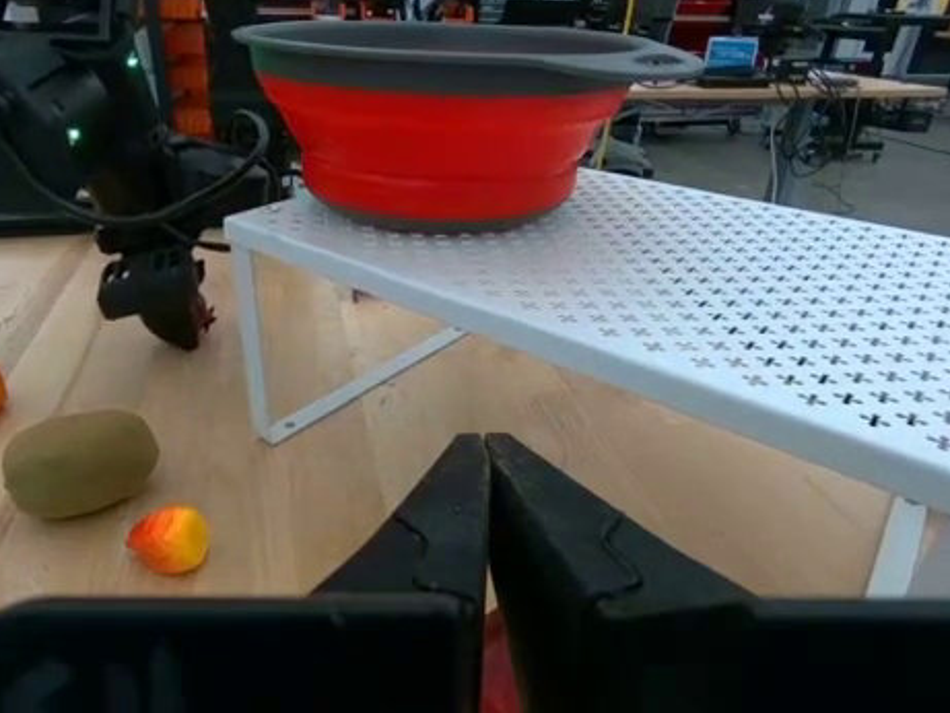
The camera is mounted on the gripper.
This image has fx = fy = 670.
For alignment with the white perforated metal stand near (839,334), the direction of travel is right.
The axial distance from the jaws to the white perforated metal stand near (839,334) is 12 centimeters.
